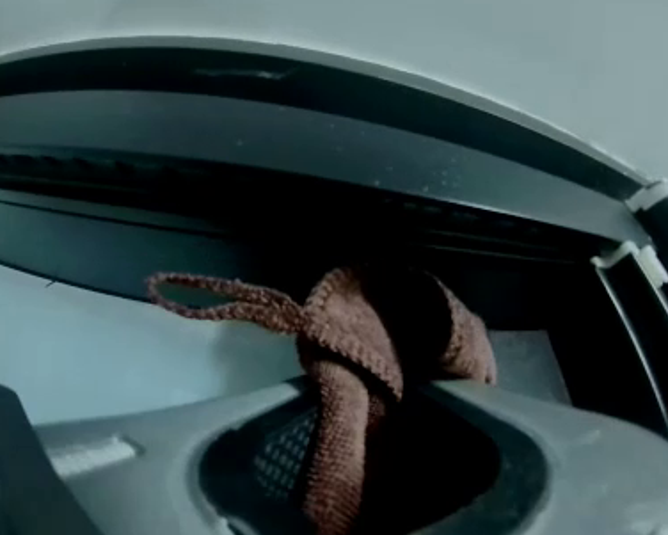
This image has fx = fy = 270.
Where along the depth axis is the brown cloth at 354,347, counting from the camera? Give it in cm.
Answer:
8.9 cm
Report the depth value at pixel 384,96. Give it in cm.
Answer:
9.8 cm
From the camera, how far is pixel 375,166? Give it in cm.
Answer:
6.6 cm
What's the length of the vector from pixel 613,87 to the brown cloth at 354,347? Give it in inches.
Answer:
9.0 in
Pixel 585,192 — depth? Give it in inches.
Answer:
3.3 in
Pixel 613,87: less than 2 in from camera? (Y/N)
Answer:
N
